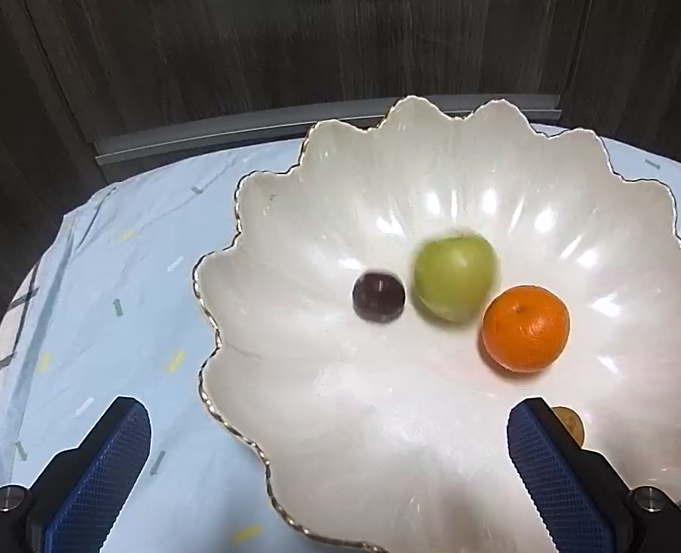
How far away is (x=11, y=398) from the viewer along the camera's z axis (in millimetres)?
245

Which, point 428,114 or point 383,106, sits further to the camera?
point 383,106

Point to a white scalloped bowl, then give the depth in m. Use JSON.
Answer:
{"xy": [303, 440], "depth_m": 0.213}

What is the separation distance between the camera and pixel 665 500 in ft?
0.210

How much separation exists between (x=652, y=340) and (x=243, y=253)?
243 millimetres

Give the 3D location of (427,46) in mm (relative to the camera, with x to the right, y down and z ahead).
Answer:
(94, -245, 451)

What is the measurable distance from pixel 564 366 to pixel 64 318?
32.6 cm

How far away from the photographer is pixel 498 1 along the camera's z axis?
0.406 meters

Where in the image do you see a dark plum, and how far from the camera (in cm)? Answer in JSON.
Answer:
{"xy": [379, 296], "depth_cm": 26.3}

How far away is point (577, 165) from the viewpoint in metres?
0.279

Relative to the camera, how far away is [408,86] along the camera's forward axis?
491mm

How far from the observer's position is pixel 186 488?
0.723 ft

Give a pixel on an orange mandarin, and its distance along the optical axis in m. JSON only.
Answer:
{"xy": [525, 327], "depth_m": 0.225}

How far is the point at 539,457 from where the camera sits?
0.092m

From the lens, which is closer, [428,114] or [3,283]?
[428,114]

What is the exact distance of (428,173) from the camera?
30.1 centimetres

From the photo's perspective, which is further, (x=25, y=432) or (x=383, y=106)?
(x=383, y=106)

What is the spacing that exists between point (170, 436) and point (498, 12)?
0.486m

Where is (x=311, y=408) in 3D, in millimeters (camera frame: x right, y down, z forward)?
(-15, 68, 234)

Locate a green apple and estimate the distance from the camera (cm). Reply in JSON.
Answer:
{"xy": [455, 275], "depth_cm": 23.7}

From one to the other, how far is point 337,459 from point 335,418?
0.025 metres

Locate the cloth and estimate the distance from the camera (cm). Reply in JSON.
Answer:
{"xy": [90, 364], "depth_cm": 26.4}
